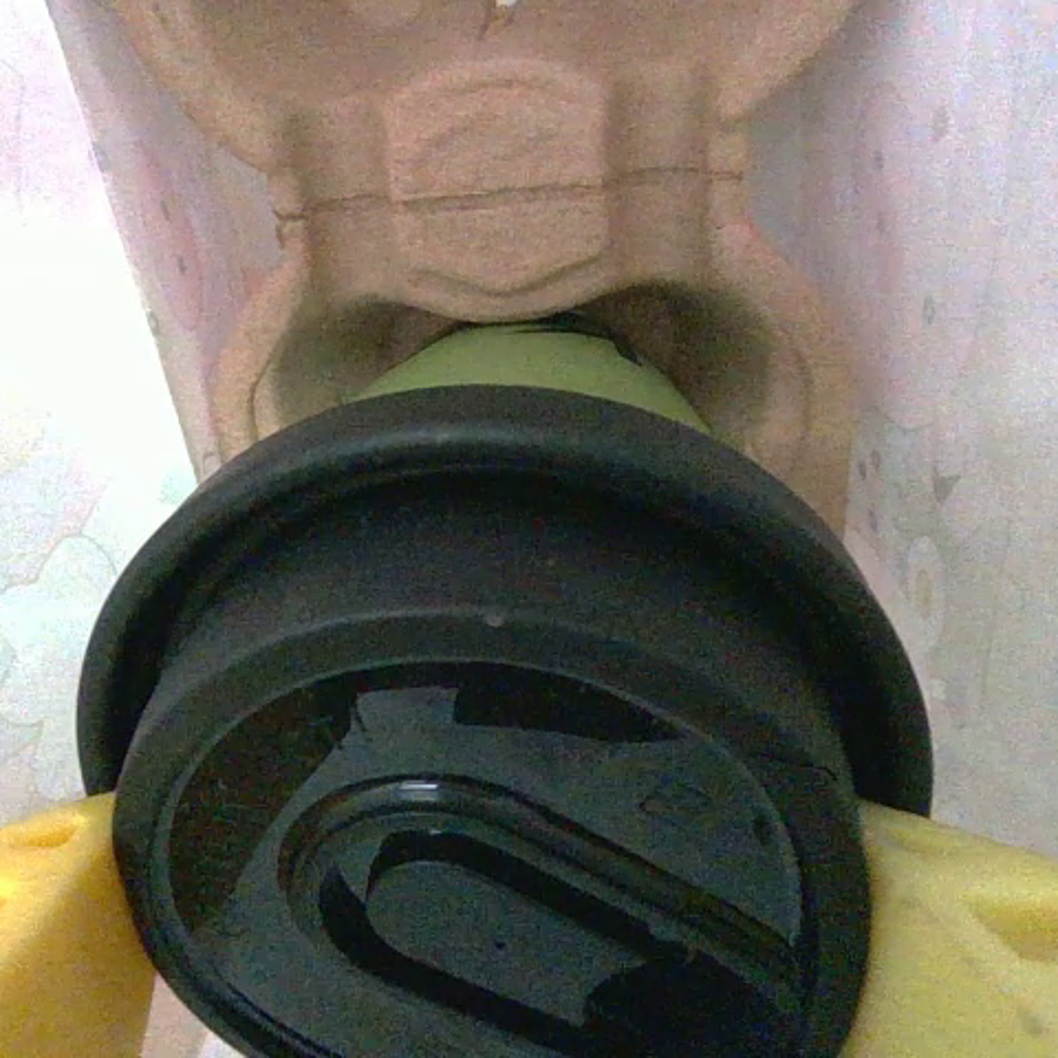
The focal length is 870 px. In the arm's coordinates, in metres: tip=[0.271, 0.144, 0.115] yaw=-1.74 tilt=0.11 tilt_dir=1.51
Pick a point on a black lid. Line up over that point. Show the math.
Black lid: pixel (501, 796)
Where the gripper would land: (486, 838)
Gap right in the picture ≈ 0.003 m
Gap up in the picture ≈ 0.020 m
Picture right, in the arm's axes = (cos(yaw), sin(yaw)) = (cos(-1.74), sin(-1.74)) = (-0.168, -0.986)
Picture up, in the arm's axes = (-sin(yaw), cos(yaw)) = (0.986, -0.168)
Move = gap right × picture right + gap up × picture up = 0.003 × (-0.168, -0.986) + 0.020 × (0.986, -0.168) = (0.019, -0.006) m
New position = tip + move = (0.271, 0.144) + (0.019, -0.006) = (0.290, 0.138) m
Length of the move = √(0.019² + (-0.006)²) = 0.01992 m
Lined up before the move (within 0.02 m)? 0.01992 < 0.02, so yes
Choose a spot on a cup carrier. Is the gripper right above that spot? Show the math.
Cup carrier: pixel (479, 155)
Where the gripper would land: (486, 838)
Gap right in the picture ≈ -0.009 m
Gap up in the picture ≈ 0.063 m
Picture right, in the arm's axes = (cos(yaw), sin(yaw)) = (cos(-1.74), sin(-1.74)) = (-0.168, -0.986)
Picture up, in the arm's axes = (-sin(yaw), cos(yaw)) = (0.986, -0.168)
Move = gap right × picture right + gap up × picture up = -0.009 × (-0.168, -0.986) + 0.063 × (0.986, -0.168) = (0.064, -0.002) m
New position = tip + move = (0.271, 0.144) + (0.064, -0.002) = (0.335, 0.142) m
Length of the move = √(0.064² + (-0.002)²) = 0.064 m
Lined up (within 0.02 m)? 0.064 ≥ 0.02, so no
